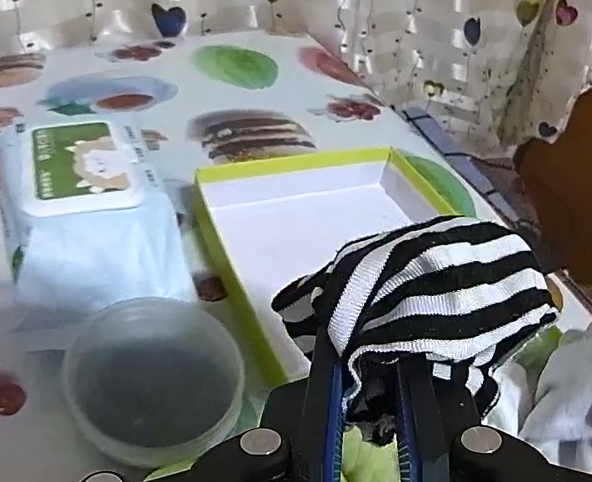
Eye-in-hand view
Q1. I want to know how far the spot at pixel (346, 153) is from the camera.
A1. 361 mm.

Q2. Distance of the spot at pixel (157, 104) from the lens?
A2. 435 mm.

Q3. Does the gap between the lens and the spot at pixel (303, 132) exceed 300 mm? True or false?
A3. True.

